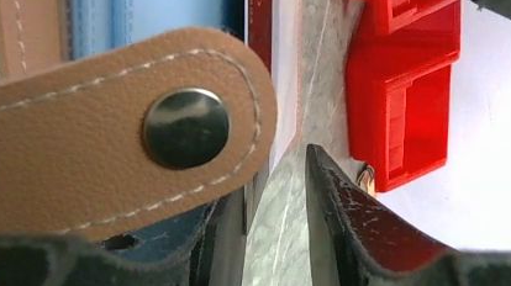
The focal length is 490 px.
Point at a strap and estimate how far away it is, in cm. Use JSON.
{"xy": [73, 148], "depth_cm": 6.0}
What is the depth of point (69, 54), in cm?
8.1
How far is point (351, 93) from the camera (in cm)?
36.1
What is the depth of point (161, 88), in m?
0.060
